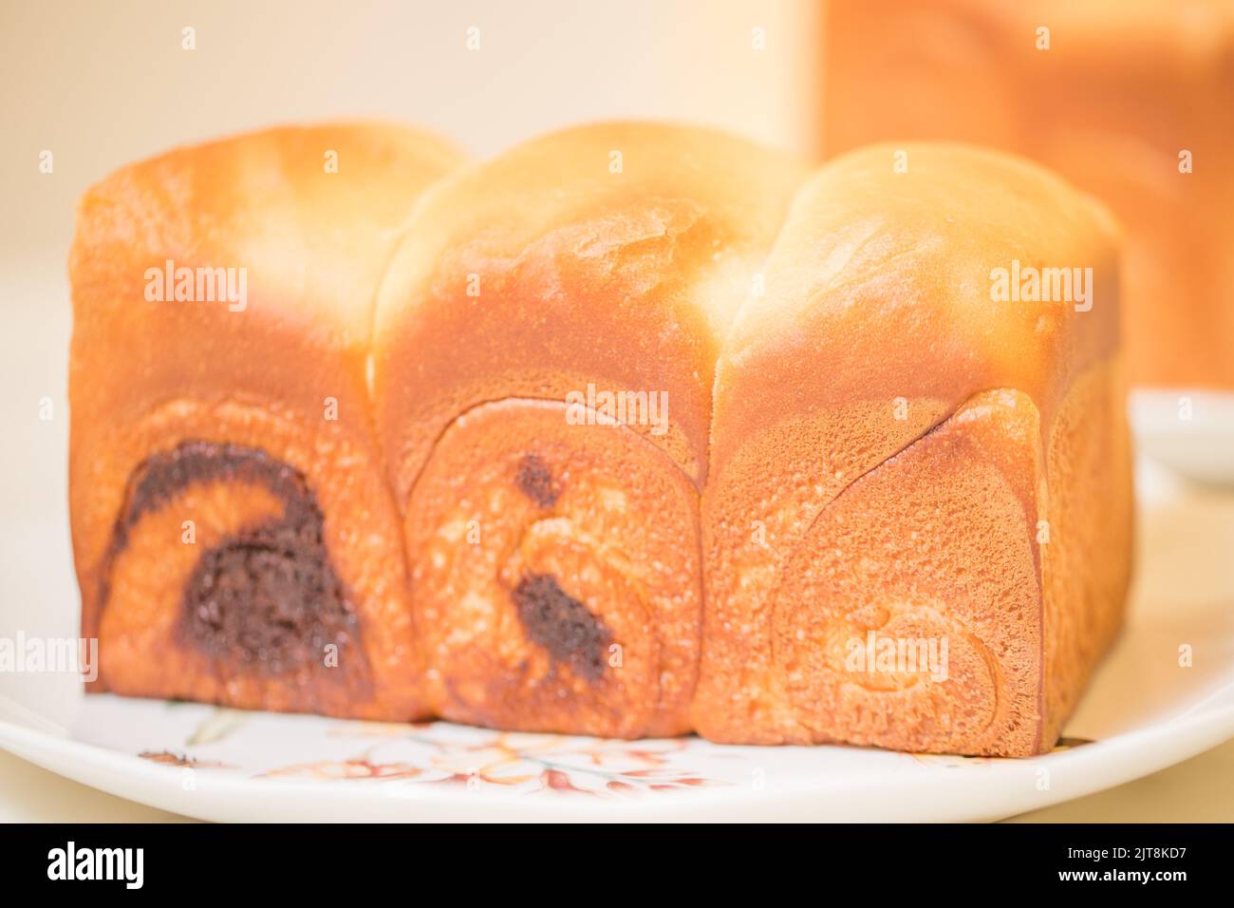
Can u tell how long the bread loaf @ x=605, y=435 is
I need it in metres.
0.195 meters

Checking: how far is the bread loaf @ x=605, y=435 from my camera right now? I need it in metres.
0.361 meters

